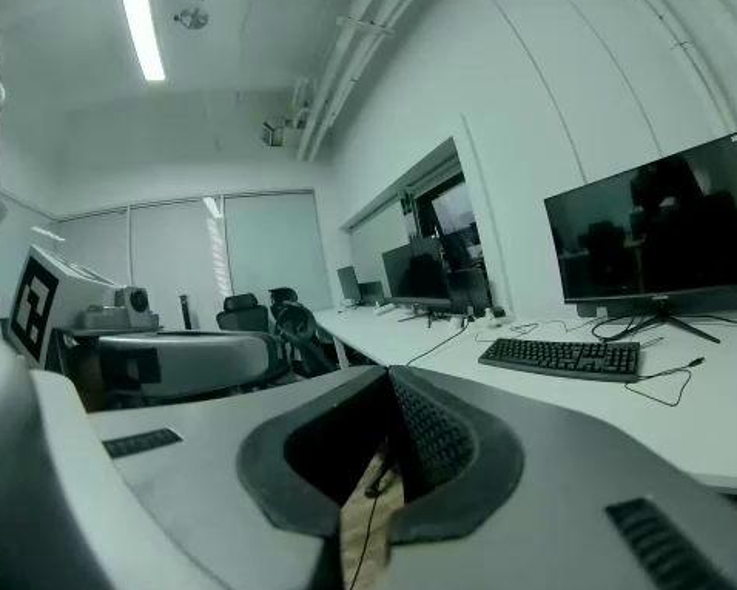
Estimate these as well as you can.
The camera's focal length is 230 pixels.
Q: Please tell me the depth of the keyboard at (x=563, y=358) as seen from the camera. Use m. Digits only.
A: 0.496
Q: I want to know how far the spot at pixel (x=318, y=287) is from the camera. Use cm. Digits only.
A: 305.9
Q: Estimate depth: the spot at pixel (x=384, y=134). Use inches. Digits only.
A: 66.4
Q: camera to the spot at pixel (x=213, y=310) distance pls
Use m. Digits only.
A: 2.543
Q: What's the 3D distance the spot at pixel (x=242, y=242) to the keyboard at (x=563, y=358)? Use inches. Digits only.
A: 121.0
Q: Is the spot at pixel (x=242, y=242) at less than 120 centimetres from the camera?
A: no
